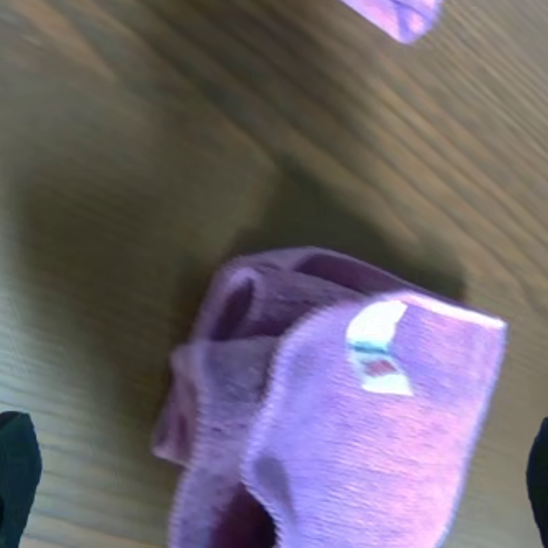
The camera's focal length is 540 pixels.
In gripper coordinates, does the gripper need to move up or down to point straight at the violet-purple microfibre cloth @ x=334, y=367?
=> down
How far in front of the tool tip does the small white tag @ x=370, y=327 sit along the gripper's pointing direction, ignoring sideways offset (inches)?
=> about 3.5 in
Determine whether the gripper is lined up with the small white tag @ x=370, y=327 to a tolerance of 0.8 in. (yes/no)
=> no
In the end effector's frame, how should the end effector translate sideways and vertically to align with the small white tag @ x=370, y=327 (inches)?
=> 1.3 in to the right, 1.4 in down
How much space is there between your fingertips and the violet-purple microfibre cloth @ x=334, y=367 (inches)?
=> about 3.5 in
